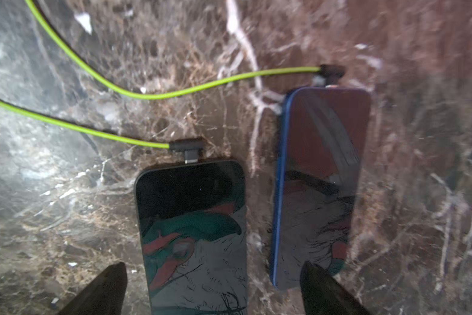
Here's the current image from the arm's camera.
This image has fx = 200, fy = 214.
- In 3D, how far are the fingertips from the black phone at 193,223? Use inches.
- 1.7 inches
